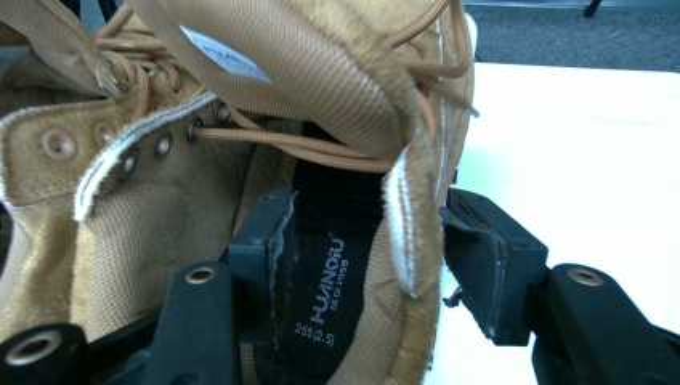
From the viewpoint of this shot, is the point at 679,194 under 27 inches away?
(a) Yes
(b) No
(a)
What is the true 3D distance from the black size label at 324,295 to the point at 626,297?
(a) 5.0 inches
(b) 23.3 inches
(c) 10.8 inches
(a)
Judging from the image, how far is the point at 550,360 from the point at 291,320?
(a) 4.9 inches
(b) 8.3 inches
(c) 2.9 inches
(a)
